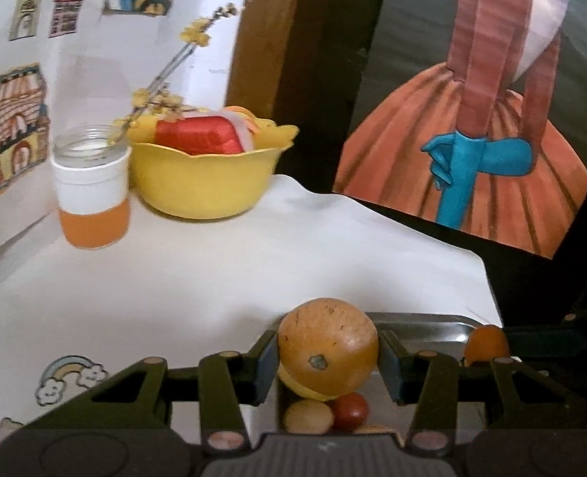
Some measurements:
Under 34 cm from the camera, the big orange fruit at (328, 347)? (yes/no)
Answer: yes
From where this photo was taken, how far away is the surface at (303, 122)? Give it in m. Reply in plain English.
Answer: From the viewpoint of this photo, the surface at (303, 122) is 0.707 m away.
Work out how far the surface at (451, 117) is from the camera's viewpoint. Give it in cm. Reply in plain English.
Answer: The camera sees the surface at (451, 117) at a depth of 63.0 cm.
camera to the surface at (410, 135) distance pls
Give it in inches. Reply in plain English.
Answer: Seen from the camera, the surface at (410, 135) lies at a depth of 26.4 in.
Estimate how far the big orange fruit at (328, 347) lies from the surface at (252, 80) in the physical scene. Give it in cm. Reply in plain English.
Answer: The real-world distance between the surface at (252, 80) and the big orange fruit at (328, 347) is approximately 44.7 cm.
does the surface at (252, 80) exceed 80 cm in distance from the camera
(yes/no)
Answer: no
